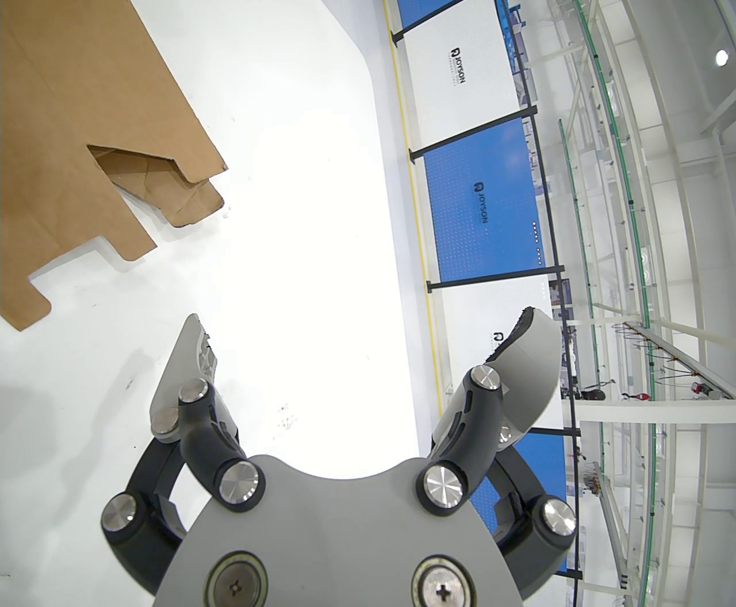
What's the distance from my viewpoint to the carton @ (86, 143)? I'd estimate 0.4 ft.
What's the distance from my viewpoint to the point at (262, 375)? I'd estimate 0.8 ft.
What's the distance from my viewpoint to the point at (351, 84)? I'd estimate 1.4 ft.
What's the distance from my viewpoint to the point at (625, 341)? I'd estimate 12.1 ft.
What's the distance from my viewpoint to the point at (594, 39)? I'd estimate 11.0 ft.
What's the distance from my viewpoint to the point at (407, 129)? I'd estimate 8.9 ft.
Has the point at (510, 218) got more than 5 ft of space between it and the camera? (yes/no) yes
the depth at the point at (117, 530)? It's roughly 0.2 ft from the lens.
